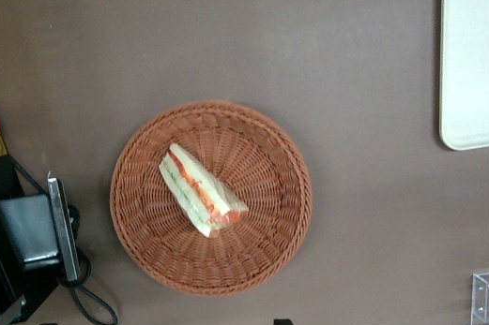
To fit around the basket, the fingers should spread 29 centimetres.
